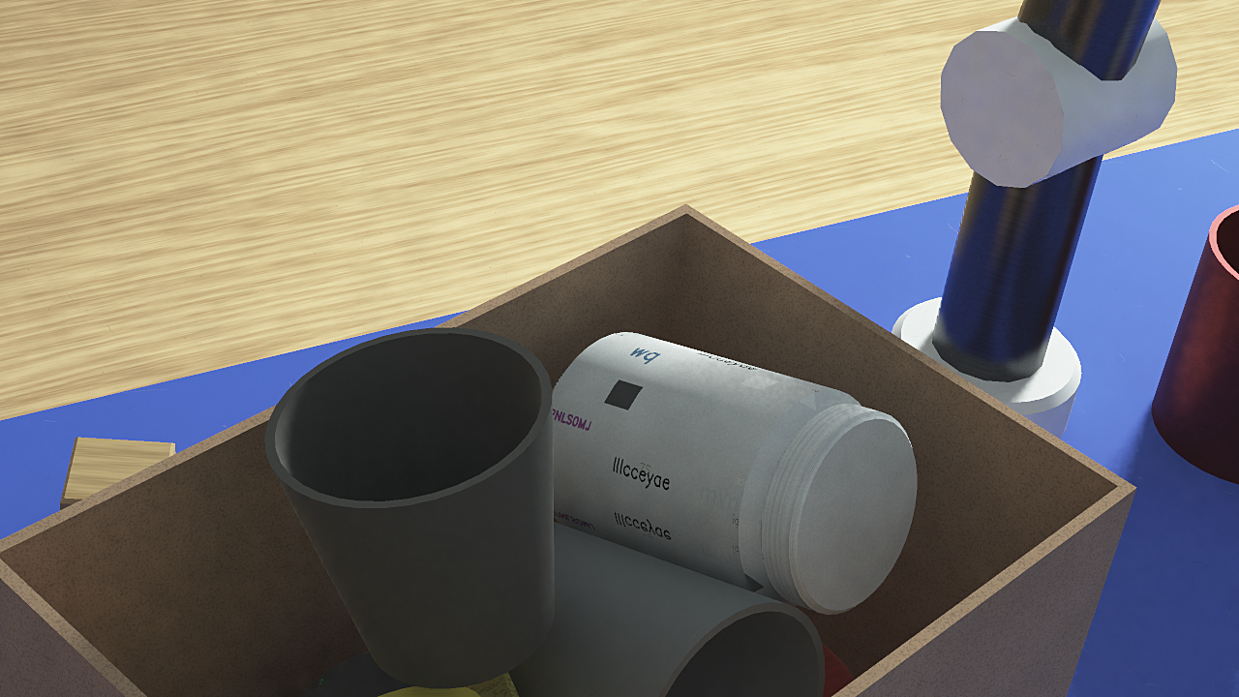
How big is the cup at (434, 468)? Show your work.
Actual size: about 10.7 cm
Endpoints: (367, 341), (533, 653)
Apparent size = sqrt((533 - 367)^2 + (653 - 341)^2) = 353 px
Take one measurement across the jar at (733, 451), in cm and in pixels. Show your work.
Actual size: about 7.0 cm
Endpoints: (692, 569), (763, 368)
Apparent size = sqrt((763 - 692)^2 + (569 - 368)^2) = 213 px
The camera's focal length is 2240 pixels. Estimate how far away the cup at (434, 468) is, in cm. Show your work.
Distance = focal length * actual size / apparent size = 2240 * 10.7 / 353 = 67.9 cm
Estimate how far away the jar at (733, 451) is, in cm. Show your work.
Distance = focal length * actual size / apparent size = 2240 * 7.0 / 213 = 73.6 cm
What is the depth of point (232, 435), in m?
0.691
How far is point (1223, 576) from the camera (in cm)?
95.3
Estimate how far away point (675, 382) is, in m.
0.742
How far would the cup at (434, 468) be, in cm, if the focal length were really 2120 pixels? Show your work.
Distance = focal length * actual size / apparent size = 2120 * 10.7 / 353 = 64.3 cm
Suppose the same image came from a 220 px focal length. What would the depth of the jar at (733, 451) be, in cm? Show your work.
Distance = focal length * actual size / apparent size = 220 * 7.0 / 213 = 7.2 cm
